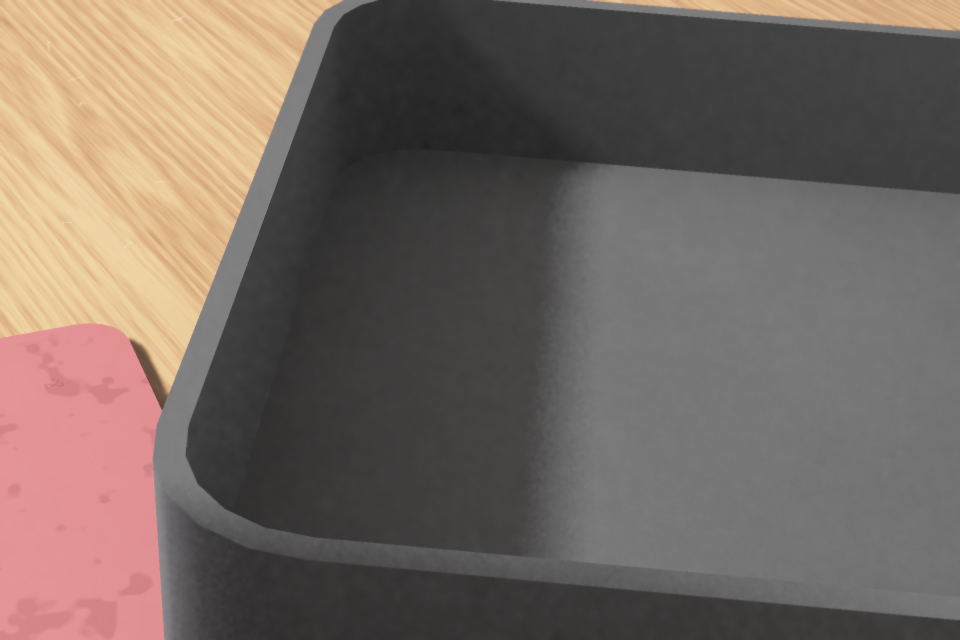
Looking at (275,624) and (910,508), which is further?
(910,508)

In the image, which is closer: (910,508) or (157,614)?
(157,614)

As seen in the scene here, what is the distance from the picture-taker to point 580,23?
372mm

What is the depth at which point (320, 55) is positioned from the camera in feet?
1.120

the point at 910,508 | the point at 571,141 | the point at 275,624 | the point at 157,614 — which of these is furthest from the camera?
the point at 571,141

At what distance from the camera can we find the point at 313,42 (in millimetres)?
346

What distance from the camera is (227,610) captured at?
22.4cm

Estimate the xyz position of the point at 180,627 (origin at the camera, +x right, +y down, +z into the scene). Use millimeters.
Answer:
(-42, 43, 235)

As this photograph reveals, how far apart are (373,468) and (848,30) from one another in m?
0.155

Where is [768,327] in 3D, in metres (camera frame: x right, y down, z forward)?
(0.058, 0.002, 0.336)

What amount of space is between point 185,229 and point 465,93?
0.235 ft

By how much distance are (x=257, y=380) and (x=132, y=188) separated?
0.342 ft

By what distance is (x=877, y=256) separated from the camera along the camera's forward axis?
36.3 cm

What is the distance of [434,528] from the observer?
0.915ft

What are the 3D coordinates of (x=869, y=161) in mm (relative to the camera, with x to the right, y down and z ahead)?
(90, -37, 386)

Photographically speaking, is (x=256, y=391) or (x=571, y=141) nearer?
(x=256, y=391)

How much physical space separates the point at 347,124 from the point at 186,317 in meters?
0.065

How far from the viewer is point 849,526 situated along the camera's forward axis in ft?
0.937

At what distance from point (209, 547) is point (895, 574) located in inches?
4.71

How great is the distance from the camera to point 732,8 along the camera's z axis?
0.489m

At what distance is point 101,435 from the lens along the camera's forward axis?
30.0 centimetres

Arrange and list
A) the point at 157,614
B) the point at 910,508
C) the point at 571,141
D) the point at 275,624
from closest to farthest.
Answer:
1. the point at 275,624
2. the point at 157,614
3. the point at 910,508
4. the point at 571,141

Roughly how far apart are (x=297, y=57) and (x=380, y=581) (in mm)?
254
